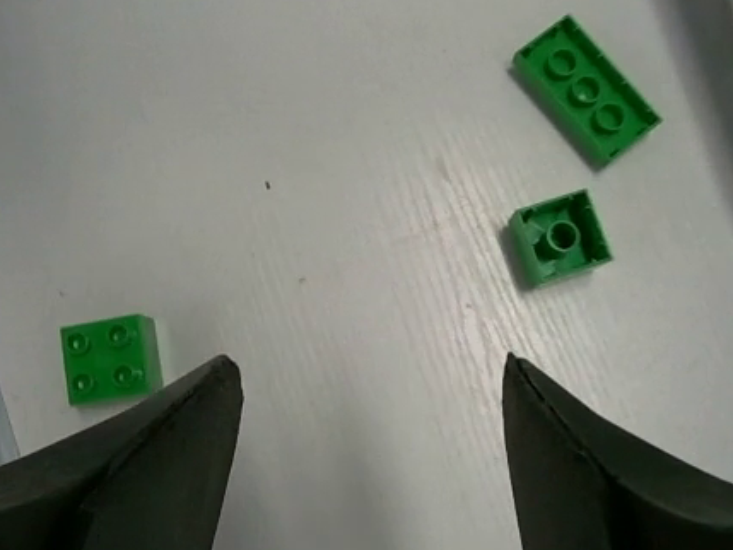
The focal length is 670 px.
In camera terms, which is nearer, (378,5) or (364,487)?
(364,487)

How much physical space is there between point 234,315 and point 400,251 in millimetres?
76

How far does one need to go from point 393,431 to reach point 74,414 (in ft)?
0.437

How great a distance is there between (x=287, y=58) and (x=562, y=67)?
0.124 meters

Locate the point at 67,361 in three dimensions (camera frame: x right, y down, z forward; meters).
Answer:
(-0.117, 0.034, 0.266)

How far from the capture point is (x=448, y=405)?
0.915 feet

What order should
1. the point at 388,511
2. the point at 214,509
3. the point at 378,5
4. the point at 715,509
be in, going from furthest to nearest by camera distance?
1. the point at 378,5
2. the point at 388,511
3. the point at 214,509
4. the point at 715,509

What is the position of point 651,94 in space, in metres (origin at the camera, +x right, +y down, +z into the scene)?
(0.131, -0.083, 0.302)

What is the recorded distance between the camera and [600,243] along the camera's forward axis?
26.8 cm

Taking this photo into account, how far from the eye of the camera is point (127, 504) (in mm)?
90

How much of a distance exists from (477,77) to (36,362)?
0.750 feet

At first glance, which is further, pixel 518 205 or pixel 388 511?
pixel 518 205

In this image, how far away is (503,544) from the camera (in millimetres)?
268

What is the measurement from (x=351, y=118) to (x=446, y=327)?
0.336 ft

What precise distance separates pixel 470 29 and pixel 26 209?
214 millimetres

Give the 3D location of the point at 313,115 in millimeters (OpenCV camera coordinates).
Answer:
(-23, -71, 303)

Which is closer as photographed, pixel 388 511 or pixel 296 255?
pixel 388 511

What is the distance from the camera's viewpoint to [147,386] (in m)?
0.266

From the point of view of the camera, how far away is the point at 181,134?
303mm

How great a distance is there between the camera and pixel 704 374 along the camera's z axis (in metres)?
0.279

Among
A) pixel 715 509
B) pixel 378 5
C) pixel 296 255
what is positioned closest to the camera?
pixel 715 509

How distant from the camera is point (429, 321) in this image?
285mm

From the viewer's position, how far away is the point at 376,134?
301 mm
